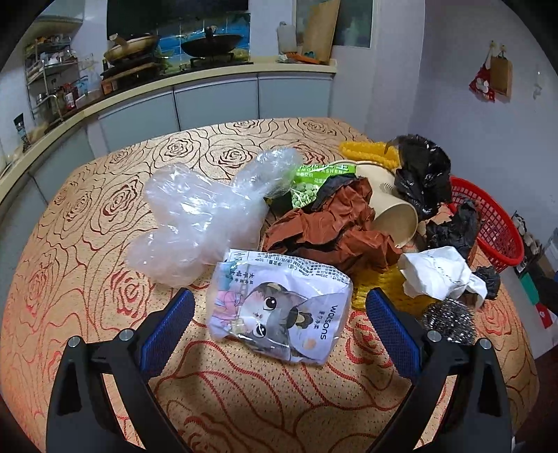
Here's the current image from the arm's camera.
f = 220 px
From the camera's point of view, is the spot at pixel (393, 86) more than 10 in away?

yes

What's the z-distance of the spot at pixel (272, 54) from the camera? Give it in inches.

42.3

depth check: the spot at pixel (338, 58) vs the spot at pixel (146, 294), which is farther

spot at pixel (338, 58)

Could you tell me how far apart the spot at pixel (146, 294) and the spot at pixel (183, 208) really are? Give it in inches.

3.2

